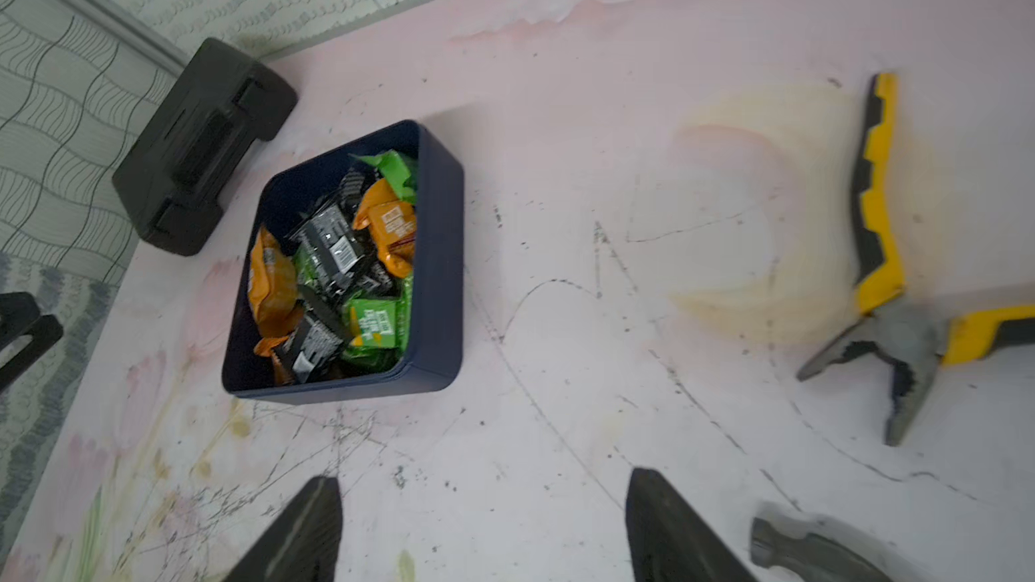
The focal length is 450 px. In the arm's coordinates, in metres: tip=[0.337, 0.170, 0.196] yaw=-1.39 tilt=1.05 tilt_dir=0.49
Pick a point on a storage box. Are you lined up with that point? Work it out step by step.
Storage box: at (425, 370)
Where the gripper would land, going straight down: (642, 506)
Error right in the image: about -0.116 m
Error up in the image: about 0.071 m
Image right, in the arm's axes = (cos(yaw), sin(yaw)) = (cos(-1.39), sin(-1.39)) = (0.180, -0.984)
Image up, in the arm's axes = (-sin(yaw), cos(yaw)) = (0.984, 0.180)
Move = error right * image right + error up * image up = -0.116 * (0.180, -0.984) + 0.071 * (0.984, 0.180) = (0.049, 0.127) m
Goal = tip + move = (0.337, 0.170) + (0.049, 0.127) = (0.386, 0.297) m
Distance to move = sqrt(0.049^2 + 0.127^2) = 0.136 m
Lined up (within 0.02 m)? 0.136 >= 0.02, so no
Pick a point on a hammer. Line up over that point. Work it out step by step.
Hammer: at (830, 568)
Where the gripper would land, going straight down: (642, 506)
Error right in the image: about 0.074 m
Error up in the image: about -0.021 m
Image right, in the arm's axes = (cos(yaw), sin(yaw)) = (cos(-1.39), sin(-1.39)) = (0.180, -0.984)
Image up, in the arm's axes = (-sin(yaw), cos(yaw)) = (0.984, 0.180)
Move = error right * image right + error up * image up = 0.074 * (0.180, -0.984) + (-0.021) * (0.984, 0.180) = (-0.007, -0.077) m
Goal = tip + move = (0.337, 0.170) + (-0.007, -0.077) = (0.330, 0.093) m
Distance to move = sqrt((-0.007)^2 + (-0.077)^2) = 0.077 m
Lined up already (within 0.02 m)? 0.077 >= 0.02, so no
